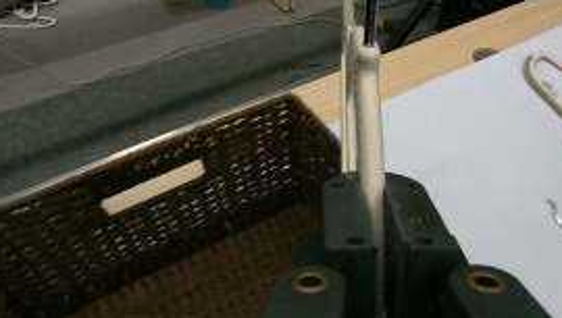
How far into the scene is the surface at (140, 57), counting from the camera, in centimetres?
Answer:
Roughly 179.0 centimetres from the viewpoint.
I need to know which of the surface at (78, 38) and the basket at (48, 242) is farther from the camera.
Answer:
The surface at (78, 38) is the more distant one.
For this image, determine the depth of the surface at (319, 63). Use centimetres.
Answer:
About 172.1 centimetres.
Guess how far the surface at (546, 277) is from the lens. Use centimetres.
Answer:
Its depth is about 37.1 centimetres.
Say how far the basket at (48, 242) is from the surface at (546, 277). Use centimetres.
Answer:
Best guess: 40.5 centimetres.
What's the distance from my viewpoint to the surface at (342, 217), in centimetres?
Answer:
That's 8.8 centimetres.
